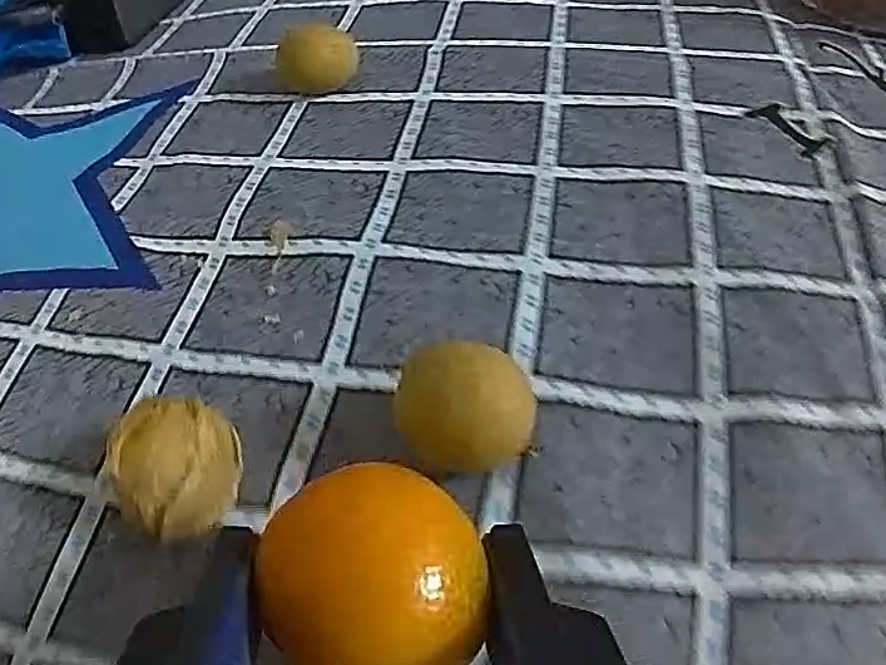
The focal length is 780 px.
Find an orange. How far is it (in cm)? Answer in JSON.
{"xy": [366, 569], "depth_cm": 10.0}
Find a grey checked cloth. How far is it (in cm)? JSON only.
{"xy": [847, 393], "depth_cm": 14.8}
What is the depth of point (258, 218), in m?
0.214
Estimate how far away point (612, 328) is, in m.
0.171
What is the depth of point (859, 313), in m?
0.161
